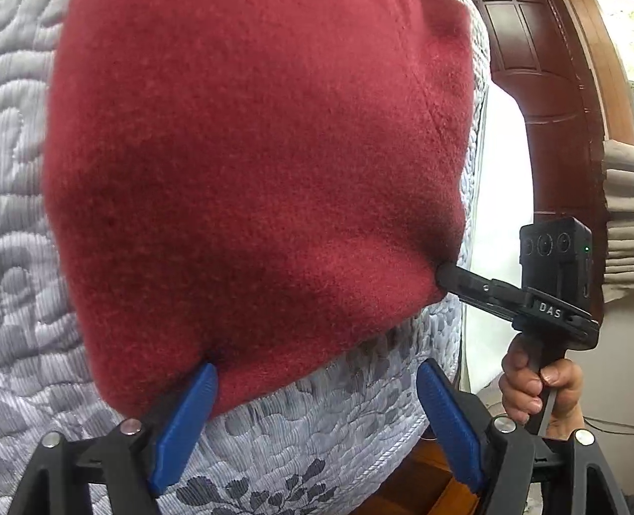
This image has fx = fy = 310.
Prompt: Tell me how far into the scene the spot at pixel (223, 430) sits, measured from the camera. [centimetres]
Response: 15.3 centimetres

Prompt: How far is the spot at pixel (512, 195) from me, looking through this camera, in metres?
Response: 0.544 metres

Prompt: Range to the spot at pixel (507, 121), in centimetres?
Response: 48.8 centimetres

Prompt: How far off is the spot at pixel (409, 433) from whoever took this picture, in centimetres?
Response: 33.8 centimetres

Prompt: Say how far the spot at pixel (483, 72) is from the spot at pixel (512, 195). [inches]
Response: 11.7 inches

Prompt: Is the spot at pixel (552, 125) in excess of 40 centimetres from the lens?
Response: Yes

